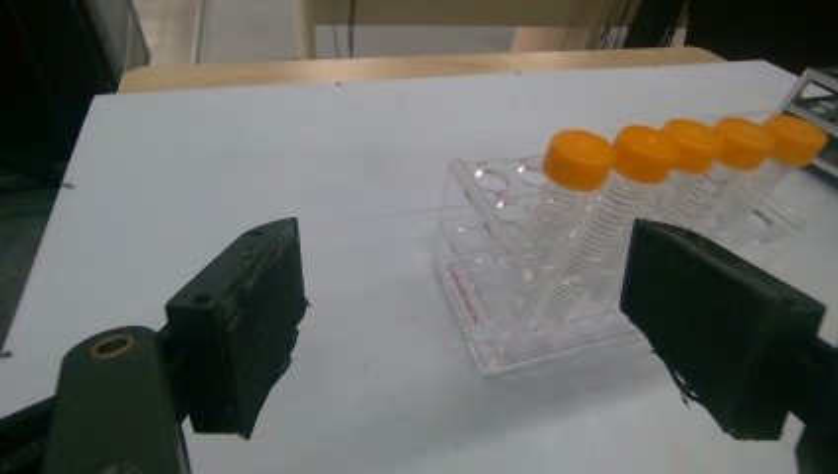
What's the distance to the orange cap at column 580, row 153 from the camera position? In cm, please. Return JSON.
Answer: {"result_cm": 13.5}
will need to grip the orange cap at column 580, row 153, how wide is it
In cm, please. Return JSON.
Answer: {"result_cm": 2.0}
